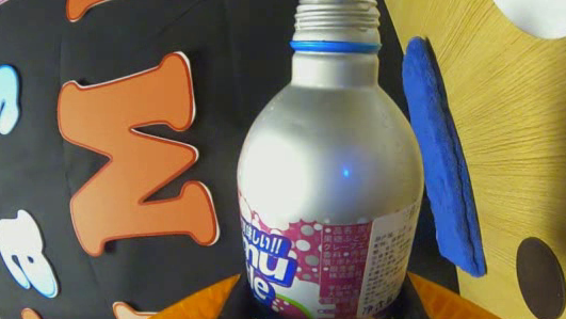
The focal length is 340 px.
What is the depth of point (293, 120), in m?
0.090
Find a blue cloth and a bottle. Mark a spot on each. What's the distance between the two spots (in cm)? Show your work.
Blue cloth: pixel (429, 108), depth ≈ 35.3 cm
Bottle: pixel (329, 164), depth ≈ 8.4 cm
Gap across the image ≈ 12.7 cm
Depth gap = 35.3 − 8.4 = 26.9 cm
Distance = √(gap across the image² + depth gap²) = √(12.7² + 26.9²) = 29.7 cm
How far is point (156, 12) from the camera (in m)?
0.487
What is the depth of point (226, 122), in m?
0.458
